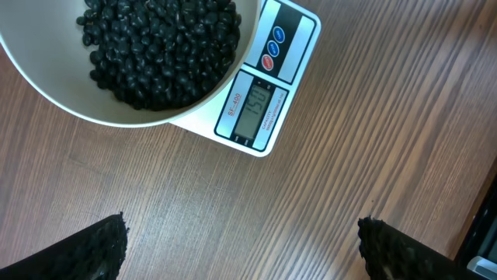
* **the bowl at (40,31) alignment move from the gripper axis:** 15.1 cm left, then 6.4 cm up
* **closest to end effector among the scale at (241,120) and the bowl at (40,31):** scale
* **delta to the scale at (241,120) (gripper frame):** 0.7 cm left, then 2.0 cm down, then 16.5 cm forward
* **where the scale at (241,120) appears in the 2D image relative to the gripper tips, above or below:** above
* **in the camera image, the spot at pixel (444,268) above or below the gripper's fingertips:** below
